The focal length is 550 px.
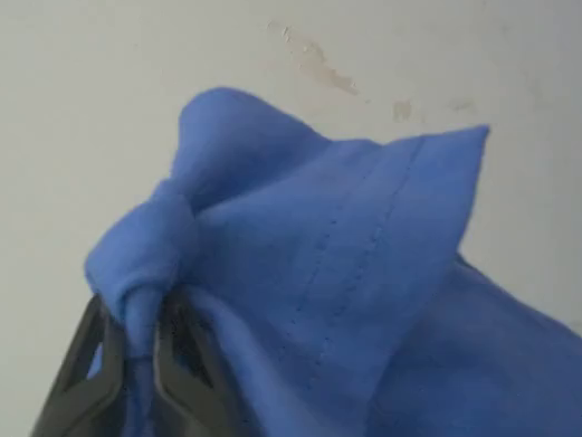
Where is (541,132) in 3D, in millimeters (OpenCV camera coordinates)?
(186, -65, 475)

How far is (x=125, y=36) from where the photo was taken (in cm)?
41.4

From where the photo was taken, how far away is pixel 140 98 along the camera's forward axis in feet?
1.388

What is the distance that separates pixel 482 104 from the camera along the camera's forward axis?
0.465 metres

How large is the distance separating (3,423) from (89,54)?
1.087 ft

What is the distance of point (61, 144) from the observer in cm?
41.9

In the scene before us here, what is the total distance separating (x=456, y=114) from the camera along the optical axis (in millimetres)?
463

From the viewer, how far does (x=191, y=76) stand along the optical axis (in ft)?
1.401

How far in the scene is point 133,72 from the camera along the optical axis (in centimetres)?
41.9

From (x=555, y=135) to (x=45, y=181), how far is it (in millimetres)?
399

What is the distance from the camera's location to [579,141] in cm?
48.0

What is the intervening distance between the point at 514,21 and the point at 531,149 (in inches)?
3.80

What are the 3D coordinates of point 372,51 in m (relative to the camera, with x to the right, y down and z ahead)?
(0.059, -0.125, 0.446)

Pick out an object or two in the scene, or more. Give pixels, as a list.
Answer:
- shirt (371, 305)

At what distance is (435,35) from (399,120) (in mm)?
67
